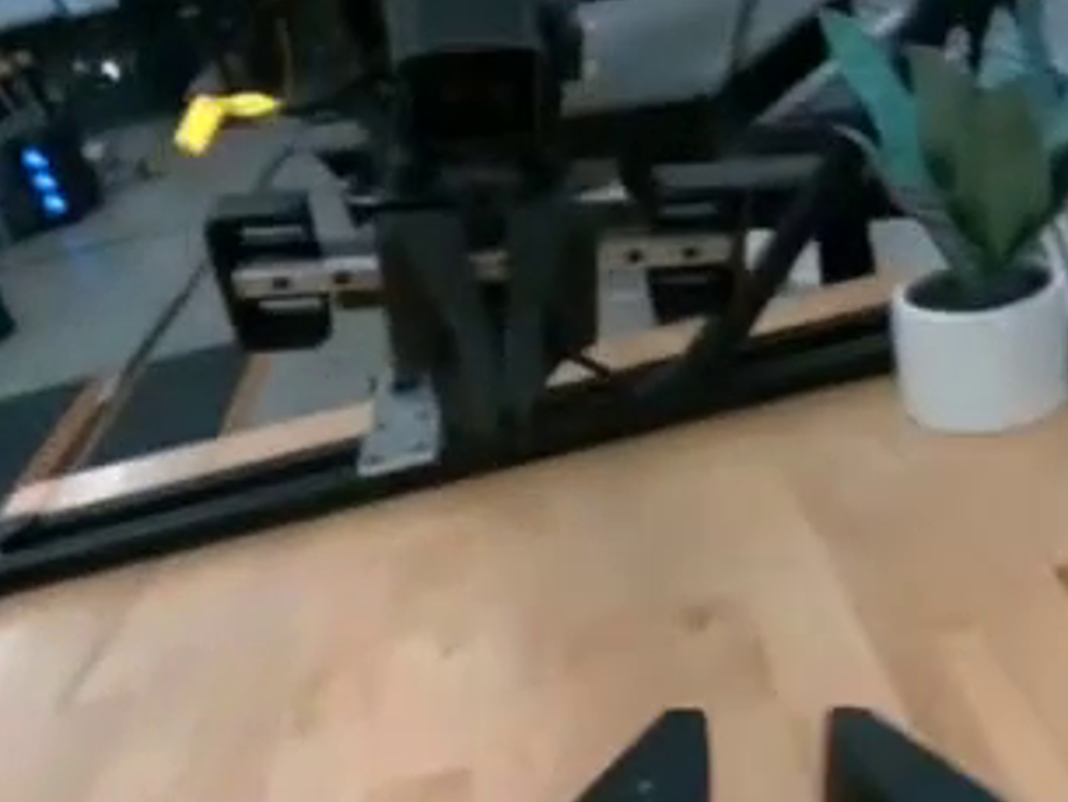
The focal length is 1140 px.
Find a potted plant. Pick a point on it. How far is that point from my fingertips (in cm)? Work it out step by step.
Where the fingertips would meet: at (780, 774), depth ≈ 11.0 cm
Potted plant: at (978, 323), depth ≈ 62.7 cm
Forward = object depth - fingertip depth = 62.7 - 11.0 = 51.7 cm
Right of the fingertips ≈ 15.8 cm
Down from the fingertips ≈ -15.8 cm
Distance = sqrt(forward^2 + right^2 + down^2) = sqrt(51.7^2 + 15.8^2 + (-15.8)^2) = 56.3 cm
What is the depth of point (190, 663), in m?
0.633
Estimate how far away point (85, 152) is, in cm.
496.4
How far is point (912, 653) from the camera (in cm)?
50.9
